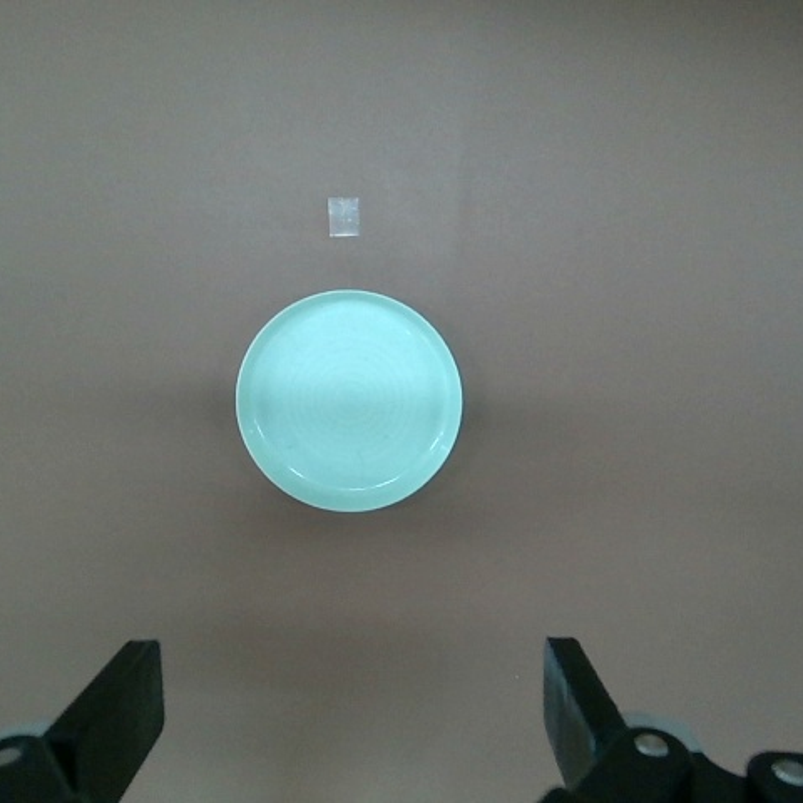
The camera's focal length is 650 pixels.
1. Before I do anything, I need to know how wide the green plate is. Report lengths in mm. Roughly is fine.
184
